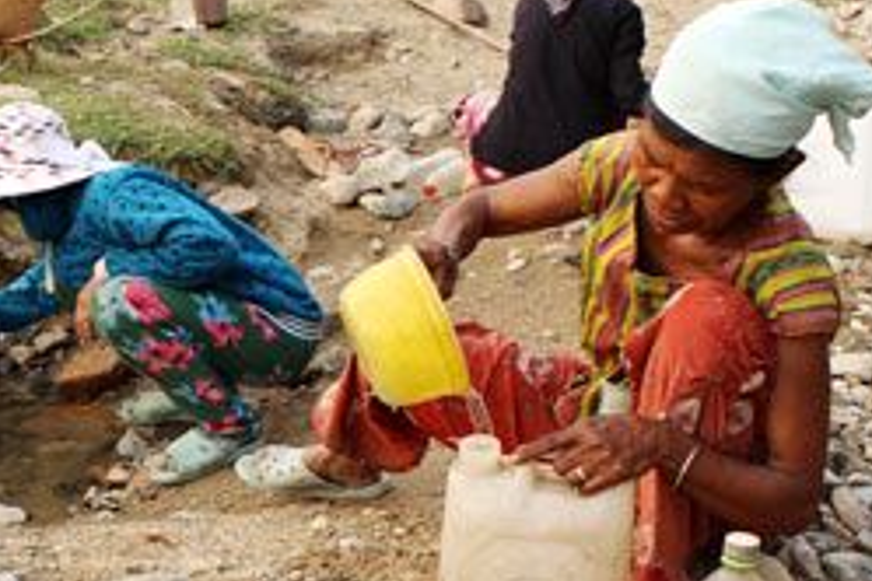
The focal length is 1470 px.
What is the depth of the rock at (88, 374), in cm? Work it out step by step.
Opposite edges: (58, 394), (117, 352)
True size ≈ 22.7 cm
Apparent size = √((117 - 58)² + (394 - 352)²) = 72 px
Distance from the camera = focal length × true size / apparent size = 1470 × 22.7 / 72 = 463.5 cm
